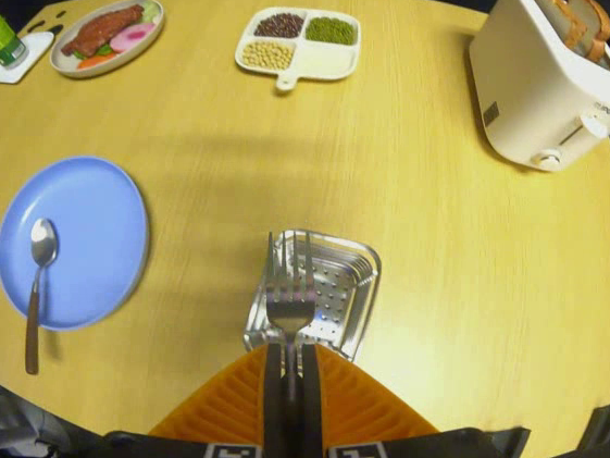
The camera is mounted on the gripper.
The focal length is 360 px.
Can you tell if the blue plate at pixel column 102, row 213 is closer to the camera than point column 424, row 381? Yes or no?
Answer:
no
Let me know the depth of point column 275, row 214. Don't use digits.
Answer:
fourteen inches
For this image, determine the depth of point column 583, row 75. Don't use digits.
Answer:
eight inches
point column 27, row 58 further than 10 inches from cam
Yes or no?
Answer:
yes
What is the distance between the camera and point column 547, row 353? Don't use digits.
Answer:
eleven inches
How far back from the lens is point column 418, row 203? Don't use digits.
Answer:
thirteen inches
